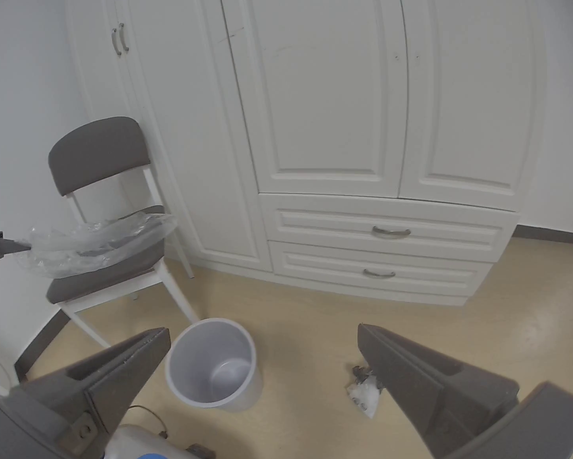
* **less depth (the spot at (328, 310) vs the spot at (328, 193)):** the spot at (328, 193)
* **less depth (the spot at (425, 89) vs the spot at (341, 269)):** the spot at (425, 89)
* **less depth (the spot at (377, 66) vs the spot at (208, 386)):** the spot at (377, 66)
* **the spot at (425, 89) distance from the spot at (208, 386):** 98.8 cm
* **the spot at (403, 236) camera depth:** 56.6 cm
